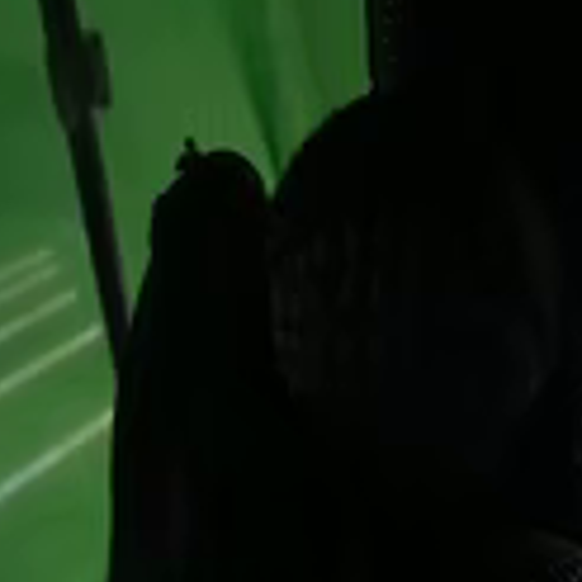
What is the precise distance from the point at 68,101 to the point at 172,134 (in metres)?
0.900

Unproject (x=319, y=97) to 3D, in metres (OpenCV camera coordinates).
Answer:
(0.079, -0.292, 1.418)

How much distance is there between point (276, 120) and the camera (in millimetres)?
1371

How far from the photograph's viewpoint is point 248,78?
1329 millimetres

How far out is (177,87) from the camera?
1.265 m

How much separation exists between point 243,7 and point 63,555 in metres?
0.808

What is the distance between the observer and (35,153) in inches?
47.55

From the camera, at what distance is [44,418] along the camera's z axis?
1267 millimetres

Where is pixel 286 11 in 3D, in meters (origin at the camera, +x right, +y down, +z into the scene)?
(-0.009, -0.398, 1.346)

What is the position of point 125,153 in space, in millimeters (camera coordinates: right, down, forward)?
(-354, -172, 1237)

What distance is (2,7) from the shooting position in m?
1.155

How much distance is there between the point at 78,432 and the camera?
1301 mm

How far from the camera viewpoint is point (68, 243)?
1253 millimetres

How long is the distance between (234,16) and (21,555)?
2.648 feet

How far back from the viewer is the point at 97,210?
40.4 centimetres
